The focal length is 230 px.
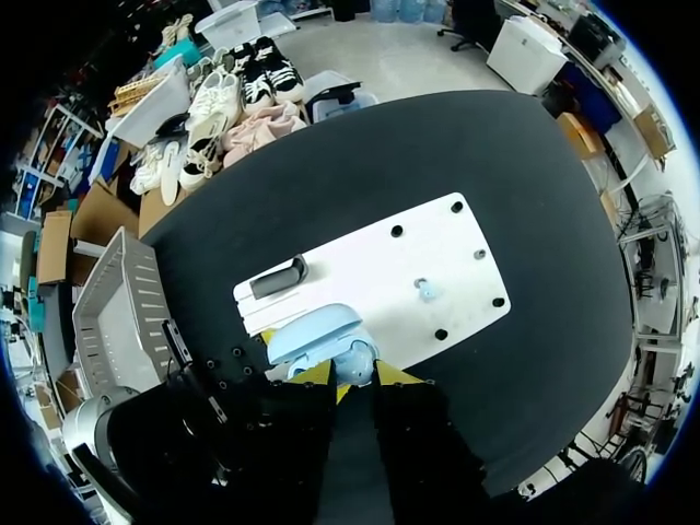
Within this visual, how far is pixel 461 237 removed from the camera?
242 millimetres

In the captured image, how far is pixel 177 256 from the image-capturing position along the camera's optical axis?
26.8cm

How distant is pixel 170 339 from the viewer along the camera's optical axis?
106 mm

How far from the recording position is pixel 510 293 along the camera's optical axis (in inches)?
9.49

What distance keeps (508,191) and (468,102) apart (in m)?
0.178

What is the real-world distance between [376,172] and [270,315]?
0.211m

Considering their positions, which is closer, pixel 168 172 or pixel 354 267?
pixel 354 267

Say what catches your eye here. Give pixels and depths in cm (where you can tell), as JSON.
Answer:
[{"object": "light blue earbud case", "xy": [321, 334], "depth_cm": 9.6}, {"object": "grey slatted box", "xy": [124, 312]}]

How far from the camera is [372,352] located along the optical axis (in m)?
0.107

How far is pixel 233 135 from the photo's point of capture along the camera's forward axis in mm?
491

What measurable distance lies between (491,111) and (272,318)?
18.33 inches

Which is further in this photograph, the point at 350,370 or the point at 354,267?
the point at 354,267

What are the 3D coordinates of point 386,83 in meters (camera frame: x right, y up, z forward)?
(0.216, 1.299, 1.160)

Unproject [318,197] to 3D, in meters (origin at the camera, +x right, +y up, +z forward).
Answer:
(-0.043, 0.092, 0.263)

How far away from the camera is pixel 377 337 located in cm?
23.7

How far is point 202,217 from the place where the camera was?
0.271 meters

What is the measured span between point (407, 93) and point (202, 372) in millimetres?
1680

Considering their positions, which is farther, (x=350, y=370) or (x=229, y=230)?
(x=229, y=230)
